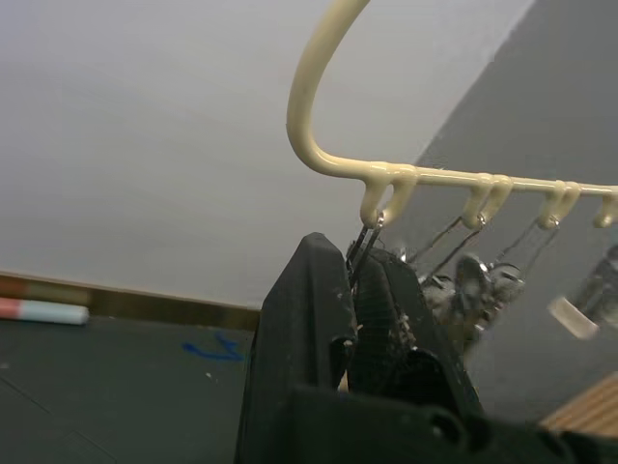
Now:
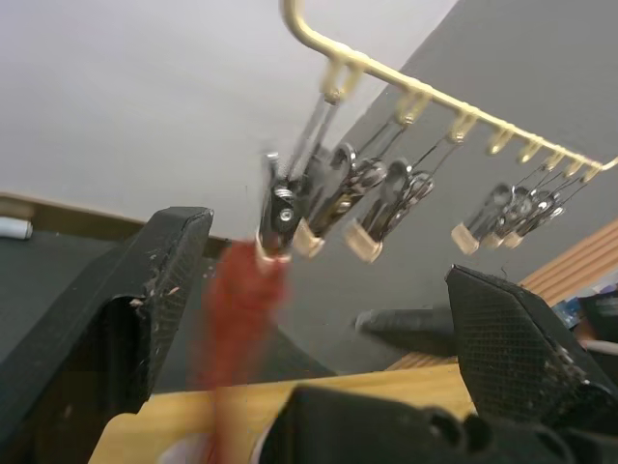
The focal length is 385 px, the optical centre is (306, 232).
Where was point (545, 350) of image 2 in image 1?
on the gripper
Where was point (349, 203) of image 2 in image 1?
moved
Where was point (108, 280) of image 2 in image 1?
on the gripper
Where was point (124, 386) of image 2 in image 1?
on the gripper
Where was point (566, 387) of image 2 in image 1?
on the gripper
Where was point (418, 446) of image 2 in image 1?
on the gripper
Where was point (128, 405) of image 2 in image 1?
on the gripper
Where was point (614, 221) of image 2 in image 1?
out of view
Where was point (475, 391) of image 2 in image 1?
on the gripper
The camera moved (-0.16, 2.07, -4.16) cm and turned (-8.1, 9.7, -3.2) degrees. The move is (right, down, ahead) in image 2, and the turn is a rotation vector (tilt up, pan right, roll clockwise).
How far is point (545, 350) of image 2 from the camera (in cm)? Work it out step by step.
In image 1: it moves with the camera, so can't triangulate
Estimated depth ≈ 6.9 cm
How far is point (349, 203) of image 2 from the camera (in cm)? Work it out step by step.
In image 1: it moved, so can't triangulate
Estimated depth ≈ 19.1 cm
